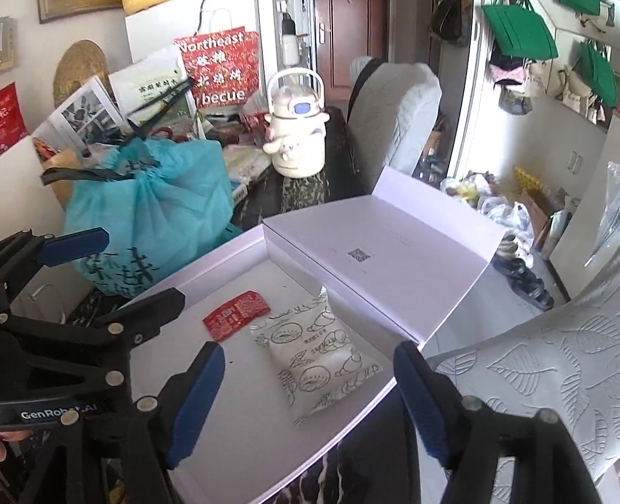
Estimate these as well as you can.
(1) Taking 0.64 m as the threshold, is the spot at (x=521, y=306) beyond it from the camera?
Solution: Yes.
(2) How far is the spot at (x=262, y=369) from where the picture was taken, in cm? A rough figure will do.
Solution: Close to 26 cm.
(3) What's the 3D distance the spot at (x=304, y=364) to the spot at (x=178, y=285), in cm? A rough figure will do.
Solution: approx 16 cm
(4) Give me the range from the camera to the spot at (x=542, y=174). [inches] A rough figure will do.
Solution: Approximately 62 in.
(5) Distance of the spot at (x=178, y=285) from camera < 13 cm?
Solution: No.
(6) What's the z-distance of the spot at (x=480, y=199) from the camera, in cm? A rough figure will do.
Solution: About 164 cm from the camera.
